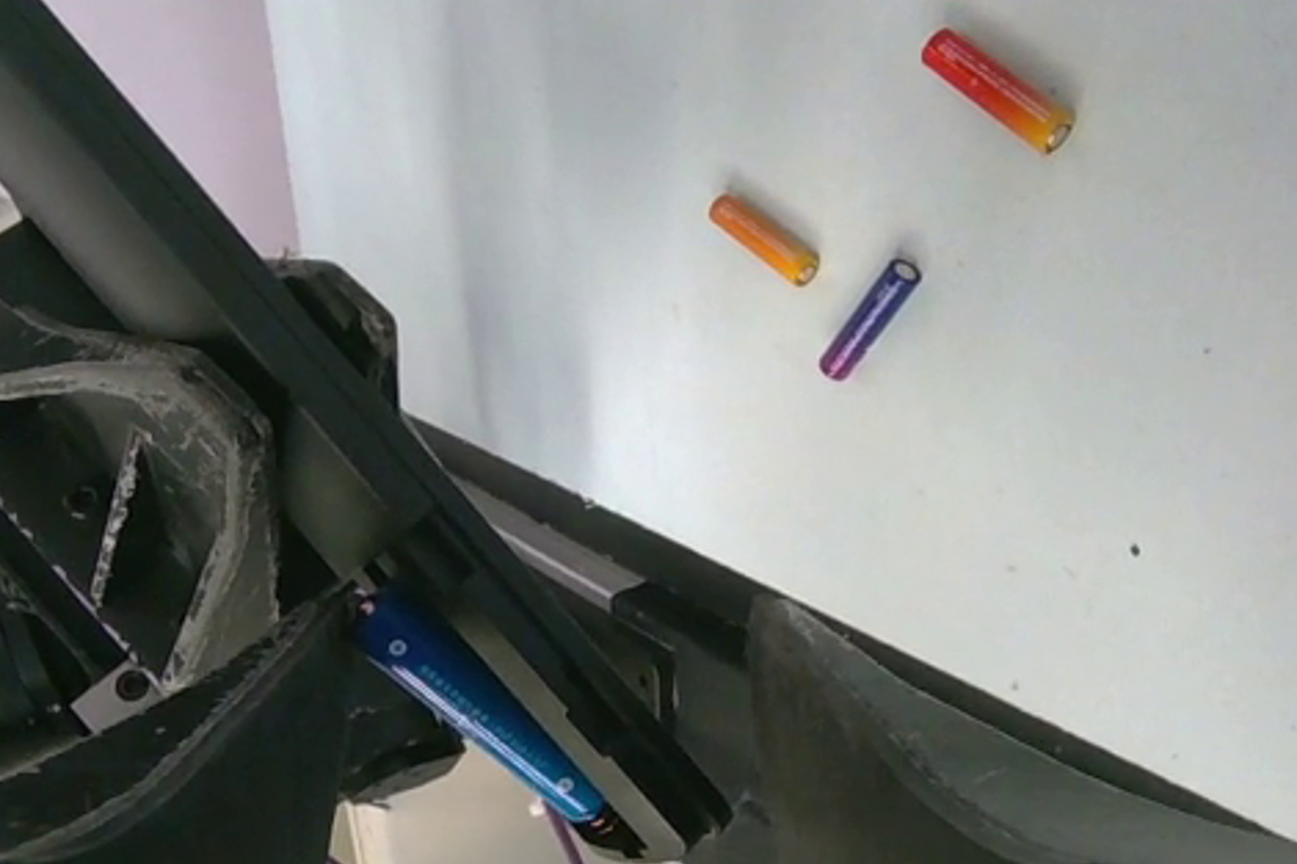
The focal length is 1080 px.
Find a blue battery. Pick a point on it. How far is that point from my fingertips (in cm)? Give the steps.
Where the fingertips would meet: pixel (549, 617), depth ≈ 14.9 cm
Blue battery: pixel (409, 641), depth ≈ 14.8 cm
Forward = object depth − fingertip depth = 14.8 − 14.9 = -0.1 cm
Right of the fingertips ≈ -1.9 cm
Down from the fingertips ≈ 0.3 cm
Straight-line distance = √(forward² + right² + down²) = √((-0.1)² + (-1.9)² + 0.3²) = 1.9 cm
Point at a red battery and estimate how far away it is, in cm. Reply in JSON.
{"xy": [953, 59], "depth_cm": 27.0}
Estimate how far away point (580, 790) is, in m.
0.149
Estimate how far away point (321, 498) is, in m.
0.142
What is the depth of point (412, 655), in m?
0.149
